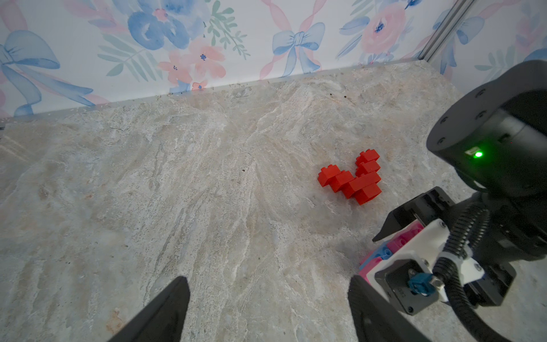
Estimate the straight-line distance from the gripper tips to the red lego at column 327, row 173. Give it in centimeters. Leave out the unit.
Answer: 28.1
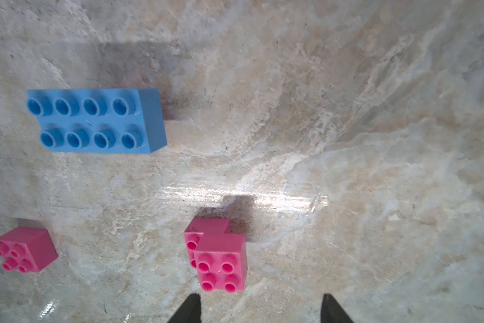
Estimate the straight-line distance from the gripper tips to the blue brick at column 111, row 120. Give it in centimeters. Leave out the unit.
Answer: 11.7
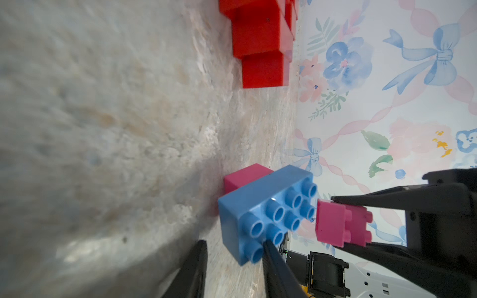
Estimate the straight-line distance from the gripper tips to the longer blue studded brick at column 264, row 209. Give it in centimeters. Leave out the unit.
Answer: 2.9
